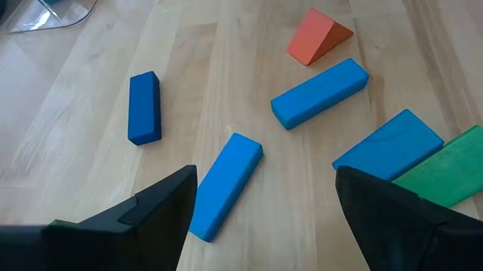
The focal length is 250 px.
To point right at the blue bar, I need to shift 2.4 centimetres to the left and 3.3 centimetres down.
To be level with the blue bar, the gripper must still advance 5.0 centimetres.
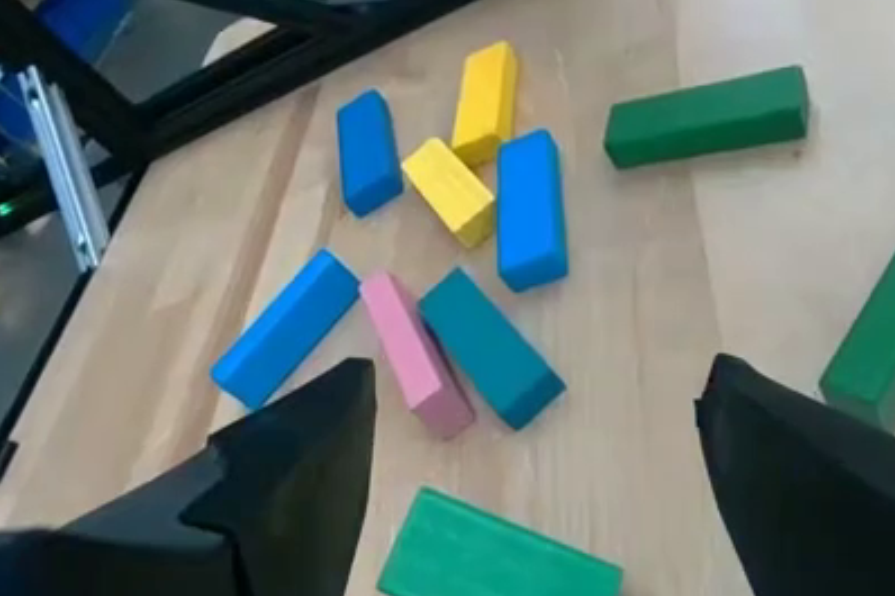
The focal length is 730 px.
To point right at the green block at [498, 570], I need to shift 0.5 centimetres to the left and 8.7 centimetres down.
To be level with the green block at [498, 570], the gripper must still advance 5.4 centimetres.
